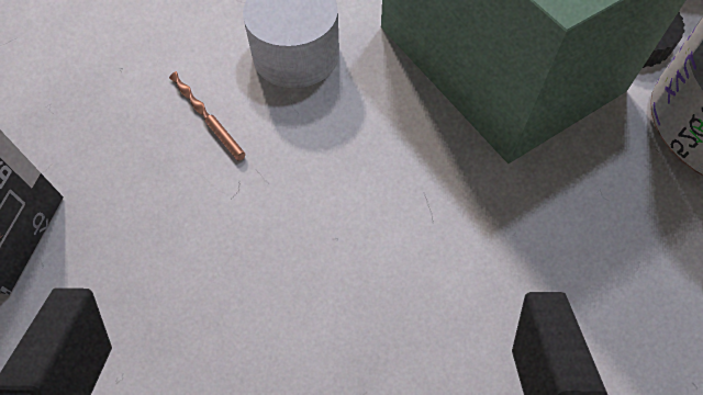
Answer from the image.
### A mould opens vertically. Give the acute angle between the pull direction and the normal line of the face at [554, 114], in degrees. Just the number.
90

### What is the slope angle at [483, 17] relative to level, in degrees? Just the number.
90

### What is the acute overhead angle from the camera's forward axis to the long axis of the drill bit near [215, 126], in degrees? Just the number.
38

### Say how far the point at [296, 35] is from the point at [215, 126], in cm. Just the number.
5

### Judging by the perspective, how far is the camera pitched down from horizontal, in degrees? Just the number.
61

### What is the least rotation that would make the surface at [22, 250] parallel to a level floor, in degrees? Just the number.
90

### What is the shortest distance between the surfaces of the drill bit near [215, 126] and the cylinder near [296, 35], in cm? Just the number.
3

